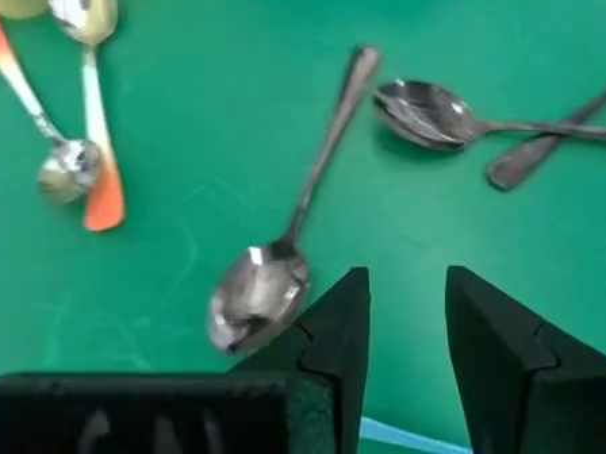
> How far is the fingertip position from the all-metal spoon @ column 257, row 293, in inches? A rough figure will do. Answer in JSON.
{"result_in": 3}
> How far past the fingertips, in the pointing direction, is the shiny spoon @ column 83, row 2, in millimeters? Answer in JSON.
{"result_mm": 179}
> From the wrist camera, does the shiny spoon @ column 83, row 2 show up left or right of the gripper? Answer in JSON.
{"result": "left"}
